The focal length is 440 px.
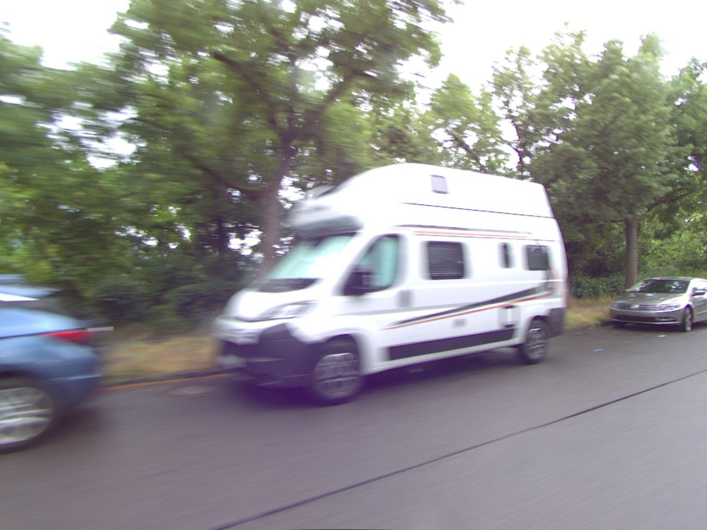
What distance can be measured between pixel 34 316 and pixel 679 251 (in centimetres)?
3842

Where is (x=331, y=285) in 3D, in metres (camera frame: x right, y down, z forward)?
(-0.26, 0.23, 5.04)

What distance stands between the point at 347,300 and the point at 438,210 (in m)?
2.02

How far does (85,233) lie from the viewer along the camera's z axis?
1099cm

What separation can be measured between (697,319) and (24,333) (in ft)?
53.9

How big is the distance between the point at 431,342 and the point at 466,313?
904mm

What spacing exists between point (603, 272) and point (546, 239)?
1879 centimetres

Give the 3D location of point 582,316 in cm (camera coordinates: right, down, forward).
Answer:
(662, 143, 1274)

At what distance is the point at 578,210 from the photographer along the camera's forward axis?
15.8 m

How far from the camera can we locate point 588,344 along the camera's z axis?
9010 mm

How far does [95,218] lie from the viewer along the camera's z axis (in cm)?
1240

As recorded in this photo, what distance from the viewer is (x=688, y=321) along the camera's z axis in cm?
1282

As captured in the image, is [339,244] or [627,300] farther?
[627,300]

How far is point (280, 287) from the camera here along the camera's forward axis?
16.8ft

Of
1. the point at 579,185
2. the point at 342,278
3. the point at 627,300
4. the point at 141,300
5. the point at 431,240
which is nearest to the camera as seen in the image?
the point at 342,278

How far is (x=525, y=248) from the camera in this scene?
23.9 ft

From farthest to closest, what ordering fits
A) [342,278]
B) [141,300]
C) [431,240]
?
[141,300] > [431,240] > [342,278]

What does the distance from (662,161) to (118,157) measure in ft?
50.9

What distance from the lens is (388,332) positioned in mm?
5431

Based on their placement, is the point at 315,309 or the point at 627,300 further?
the point at 627,300

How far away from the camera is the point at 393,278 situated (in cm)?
552

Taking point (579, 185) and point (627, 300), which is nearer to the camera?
point (627, 300)

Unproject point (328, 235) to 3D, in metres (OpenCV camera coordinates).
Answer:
(-0.33, -0.38, 5.83)
